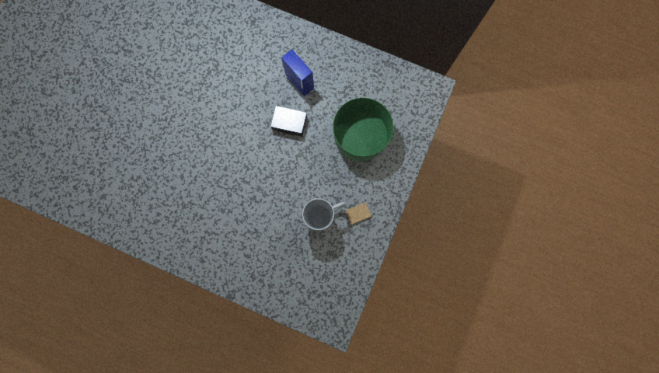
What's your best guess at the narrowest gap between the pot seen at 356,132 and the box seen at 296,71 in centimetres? 11.2
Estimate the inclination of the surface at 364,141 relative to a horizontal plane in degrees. 0
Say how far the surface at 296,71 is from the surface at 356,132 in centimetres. 23.6
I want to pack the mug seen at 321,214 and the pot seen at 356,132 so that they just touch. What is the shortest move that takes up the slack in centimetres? 12.3
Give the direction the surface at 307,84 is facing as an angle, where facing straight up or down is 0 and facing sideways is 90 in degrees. 90
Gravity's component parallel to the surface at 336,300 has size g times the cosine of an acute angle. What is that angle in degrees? 90
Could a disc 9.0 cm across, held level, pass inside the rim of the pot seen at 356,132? yes
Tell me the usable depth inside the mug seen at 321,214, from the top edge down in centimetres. 8.9
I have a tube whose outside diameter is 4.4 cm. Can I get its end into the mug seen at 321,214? yes
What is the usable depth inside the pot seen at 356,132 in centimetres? 8.1
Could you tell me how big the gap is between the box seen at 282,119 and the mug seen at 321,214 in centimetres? 19.4
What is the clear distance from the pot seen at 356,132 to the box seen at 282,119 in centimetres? 8.2
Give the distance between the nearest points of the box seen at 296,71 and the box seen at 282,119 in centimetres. 5.6
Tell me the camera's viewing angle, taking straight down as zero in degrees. 9
